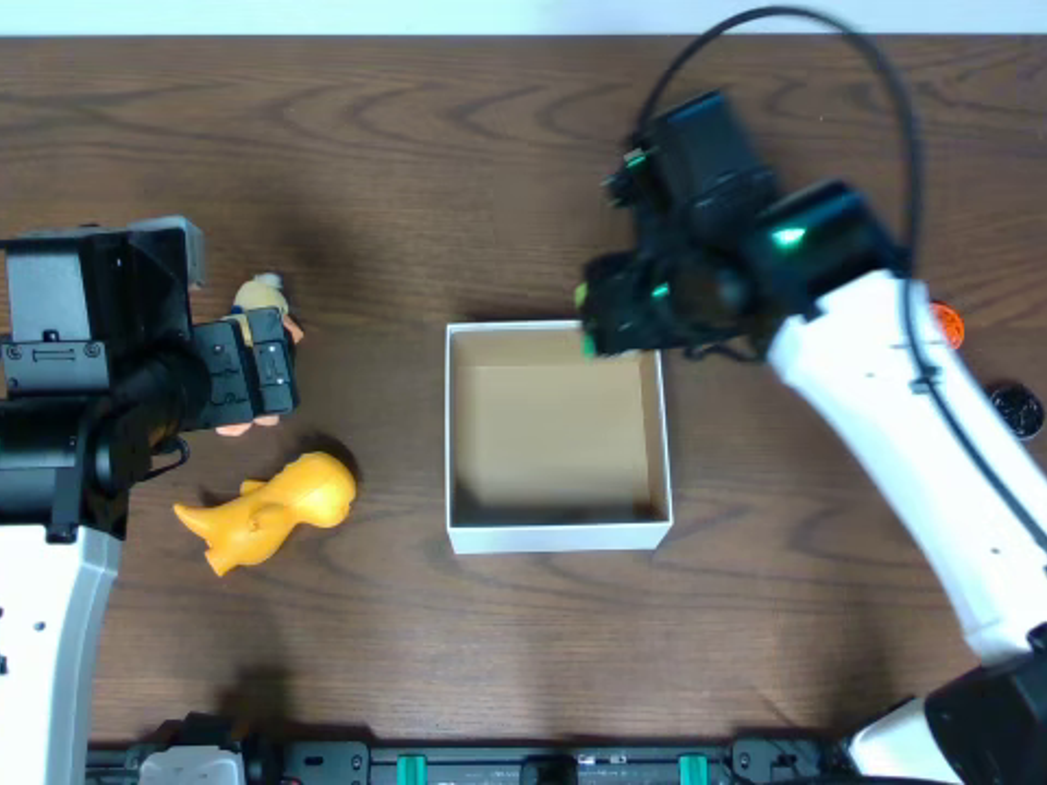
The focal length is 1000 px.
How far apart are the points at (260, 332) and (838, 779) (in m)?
0.50
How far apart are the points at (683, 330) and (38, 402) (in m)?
0.38
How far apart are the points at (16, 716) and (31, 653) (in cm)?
2.5
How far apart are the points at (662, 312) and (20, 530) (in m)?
0.39
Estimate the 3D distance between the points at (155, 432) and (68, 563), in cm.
13.4
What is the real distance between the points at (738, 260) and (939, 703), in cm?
23.4
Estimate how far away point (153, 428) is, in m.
0.54
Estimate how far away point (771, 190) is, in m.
0.54
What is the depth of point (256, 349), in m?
0.62
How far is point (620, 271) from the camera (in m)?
0.65
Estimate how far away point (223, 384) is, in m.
0.61
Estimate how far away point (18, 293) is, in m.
0.47
